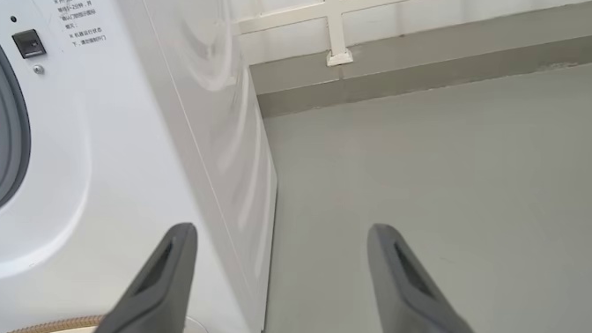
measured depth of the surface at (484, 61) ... 106.1cm
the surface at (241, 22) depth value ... 110.2cm
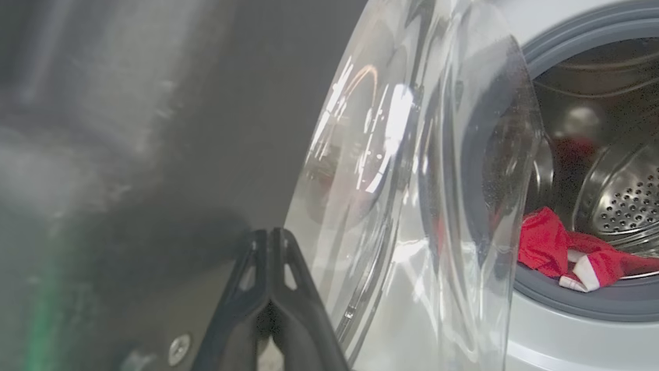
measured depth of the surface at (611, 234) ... 69.9cm
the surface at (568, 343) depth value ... 49.0cm
